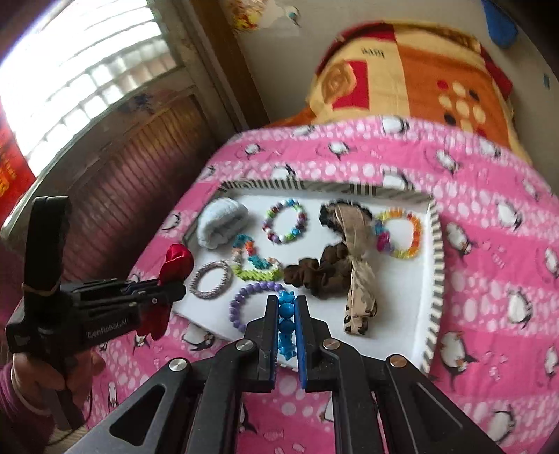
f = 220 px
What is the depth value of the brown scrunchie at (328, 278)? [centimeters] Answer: Approximately 21.5 cm.
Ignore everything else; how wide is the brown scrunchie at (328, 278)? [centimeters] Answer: Approximately 4.4 cm.
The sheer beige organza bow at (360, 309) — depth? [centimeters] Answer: Approximately 17.7 cm.
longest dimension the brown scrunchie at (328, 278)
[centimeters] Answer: Approximately 7.0 cm.
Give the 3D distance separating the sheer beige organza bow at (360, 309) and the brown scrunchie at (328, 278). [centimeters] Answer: Approximately 5.0 cm.
